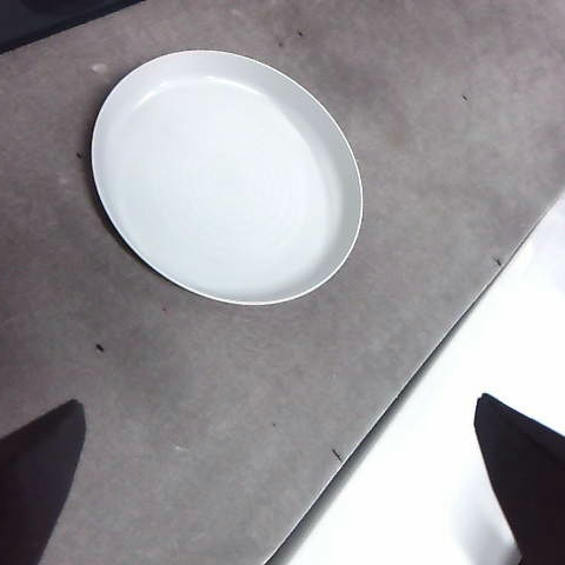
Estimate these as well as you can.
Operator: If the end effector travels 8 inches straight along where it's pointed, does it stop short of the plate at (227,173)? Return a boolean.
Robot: True
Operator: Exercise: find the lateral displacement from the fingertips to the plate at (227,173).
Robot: 0.039 metres left
